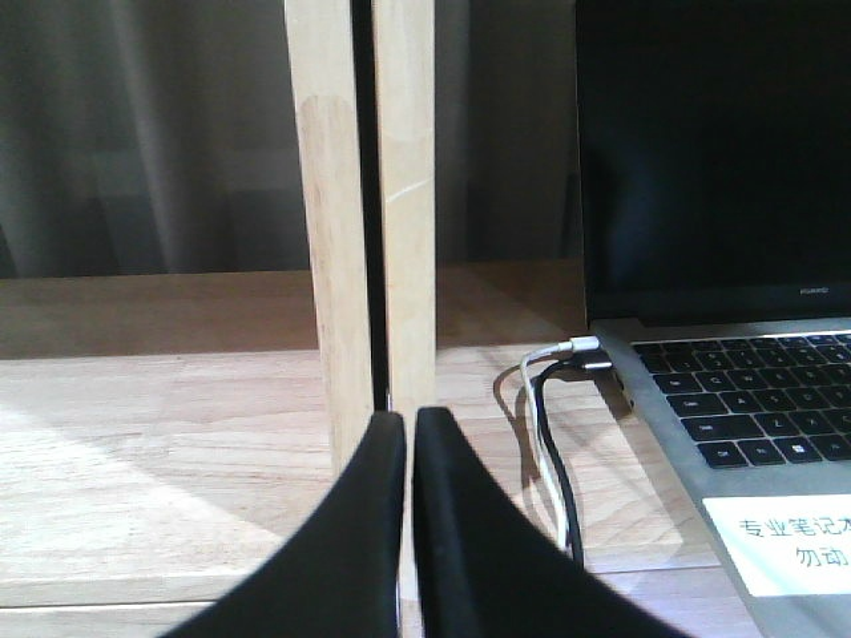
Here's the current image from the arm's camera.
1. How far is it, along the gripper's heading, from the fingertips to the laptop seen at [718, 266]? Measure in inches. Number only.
12.4
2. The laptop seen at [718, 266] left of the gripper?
No.
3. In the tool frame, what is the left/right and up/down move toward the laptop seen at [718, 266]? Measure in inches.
right by 8.3 / down by 3.0
